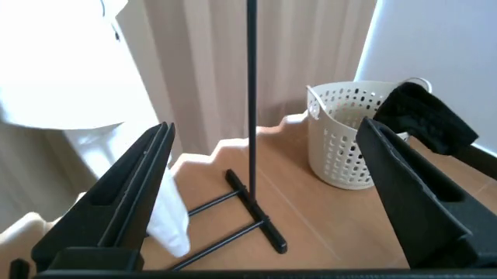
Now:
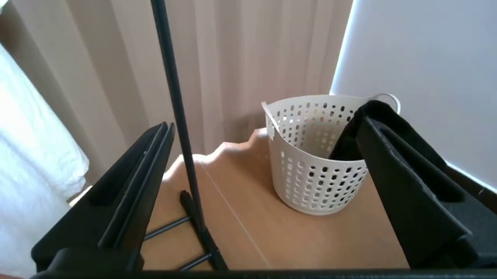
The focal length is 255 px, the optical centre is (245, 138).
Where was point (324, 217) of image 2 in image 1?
[359, 191]
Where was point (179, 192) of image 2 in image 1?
[225, 171]
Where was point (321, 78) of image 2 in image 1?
[347, 69]
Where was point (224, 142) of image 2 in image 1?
[257, 127]
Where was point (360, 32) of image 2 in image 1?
[385, 25]
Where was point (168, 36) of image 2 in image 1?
[256, 20]
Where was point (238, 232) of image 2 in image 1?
[282, 204]
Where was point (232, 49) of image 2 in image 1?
[273, 40]
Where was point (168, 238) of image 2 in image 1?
[221, 209]
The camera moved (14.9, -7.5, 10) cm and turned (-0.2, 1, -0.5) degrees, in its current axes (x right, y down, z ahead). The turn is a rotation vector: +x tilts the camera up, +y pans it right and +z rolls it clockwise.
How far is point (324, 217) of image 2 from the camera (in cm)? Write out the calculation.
Match in image 1: (359, 191)
Lens distortion: small
With the camera's turn undone = (359, 191) rotated by (0.2, -1, 0.5) degrees = (353, 191)
Parallax in x = 353 - 324 = 29 px
Pixels from centre = 353 - 245 = 108 px
Depth = (focal length * move right - pixels from centre * move ahead) / parallax = (255 * 14.9 - 108 * 10) / 29 = (3799.5 - 1080) / 29 = 2719.5 / 29 = 93.8 cm
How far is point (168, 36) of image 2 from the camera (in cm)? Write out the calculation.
Match in image 1: (256, 20)
Lens distortion: small
With the camera's turn undone = (256, 20) rotated by (0.2, -1, 0.5) degrees = (253, 19)
Parallax in x = 253 - 168 = 85 px
Pixels from centre = 253 - 245 = 8 px
Depth = (focal length * move right - pixels from centre * move ahead) / parallax = (255 * 14.9 - 8 * 10) / 85 = (3799.5 - 80) / 85 = 3719.5 / 85 = 43.8 cm
